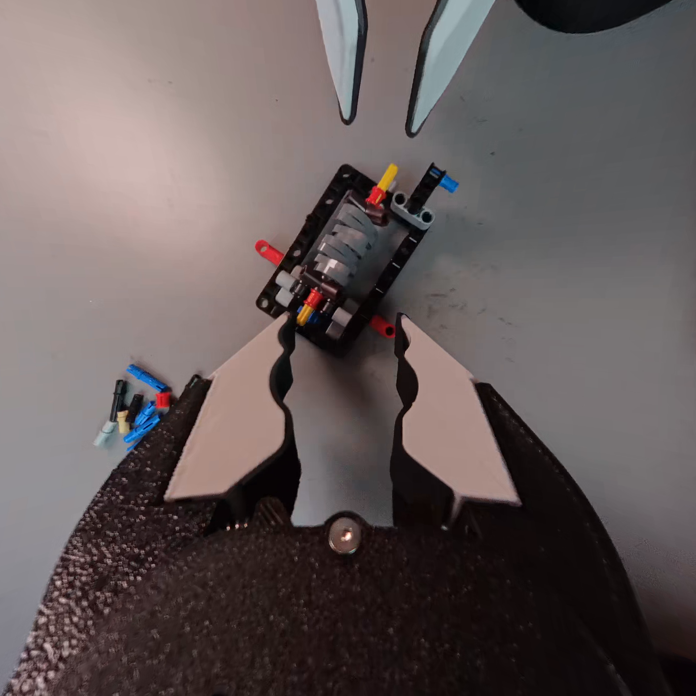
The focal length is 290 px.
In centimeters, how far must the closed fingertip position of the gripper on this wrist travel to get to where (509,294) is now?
9.0

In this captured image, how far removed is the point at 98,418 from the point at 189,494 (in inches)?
6.22

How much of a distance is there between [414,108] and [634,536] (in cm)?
23.1

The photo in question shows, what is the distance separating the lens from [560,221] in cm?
15.8

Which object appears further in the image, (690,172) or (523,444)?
(690,172)

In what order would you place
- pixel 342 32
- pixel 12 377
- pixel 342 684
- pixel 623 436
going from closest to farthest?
pixel 342 684
pixel 342 32
pixel 623 436
pixel 12 377

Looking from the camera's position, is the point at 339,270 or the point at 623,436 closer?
the point at 339,270

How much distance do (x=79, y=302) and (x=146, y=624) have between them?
0.20 metres

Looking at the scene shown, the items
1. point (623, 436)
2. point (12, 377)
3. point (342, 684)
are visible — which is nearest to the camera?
point (342, 684)

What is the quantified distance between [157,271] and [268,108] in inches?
4.50

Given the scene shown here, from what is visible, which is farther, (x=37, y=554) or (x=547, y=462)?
(x=37, y=554)

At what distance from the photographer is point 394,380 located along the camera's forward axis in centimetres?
16.3

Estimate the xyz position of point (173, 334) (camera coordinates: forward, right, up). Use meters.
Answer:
(0.170, -0.102, 0.008)

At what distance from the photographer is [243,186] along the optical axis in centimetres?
16.9

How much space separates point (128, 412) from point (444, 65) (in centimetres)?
21.6

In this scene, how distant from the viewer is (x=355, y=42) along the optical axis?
3.80 inches

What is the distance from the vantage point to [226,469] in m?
0.07

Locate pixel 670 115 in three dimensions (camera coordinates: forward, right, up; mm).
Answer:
(155, 171, 124)

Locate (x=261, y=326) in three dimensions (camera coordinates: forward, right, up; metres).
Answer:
(0.168, -0.049, 0.012)

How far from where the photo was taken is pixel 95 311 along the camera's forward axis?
0.17m

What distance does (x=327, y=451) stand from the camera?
0.16 meters

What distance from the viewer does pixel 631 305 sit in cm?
15.5

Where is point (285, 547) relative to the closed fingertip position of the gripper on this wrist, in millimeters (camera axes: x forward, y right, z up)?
(-103, -11, -49)

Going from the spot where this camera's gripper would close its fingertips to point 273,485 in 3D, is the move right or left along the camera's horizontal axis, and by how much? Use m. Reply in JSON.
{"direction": "left", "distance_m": 0.018}

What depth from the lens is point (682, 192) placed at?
0.15 meters

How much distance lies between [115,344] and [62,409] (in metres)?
0.05

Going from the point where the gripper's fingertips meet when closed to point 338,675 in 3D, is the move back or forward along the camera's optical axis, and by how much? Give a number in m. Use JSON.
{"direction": "back", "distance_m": 0.115}
